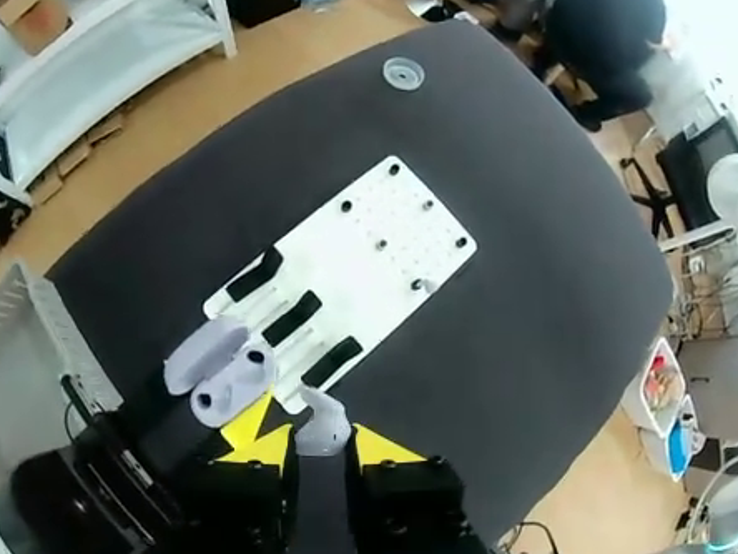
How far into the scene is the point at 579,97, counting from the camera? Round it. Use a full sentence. Along the camera's viewing axis, the point at 579,97 is 1.52 m out.
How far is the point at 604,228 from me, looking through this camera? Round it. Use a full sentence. The photo places the point at 604,228 at a depth of 0.49 m.
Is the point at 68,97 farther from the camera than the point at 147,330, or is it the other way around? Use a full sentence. Of the point at 68,97 and the point at 147,330, the more remote from the camera is the point at 68,97.
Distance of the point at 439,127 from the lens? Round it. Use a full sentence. From where the picture was taken, the point at 439,127 is about 0.46 m away.
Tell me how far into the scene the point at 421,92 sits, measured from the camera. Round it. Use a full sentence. Along the camera's viewing axis, the point at 421,92 is 0.47 m out.
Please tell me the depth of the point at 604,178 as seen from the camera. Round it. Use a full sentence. As far as I can tell, the point at 604,178 is 0.52 m from the camera.
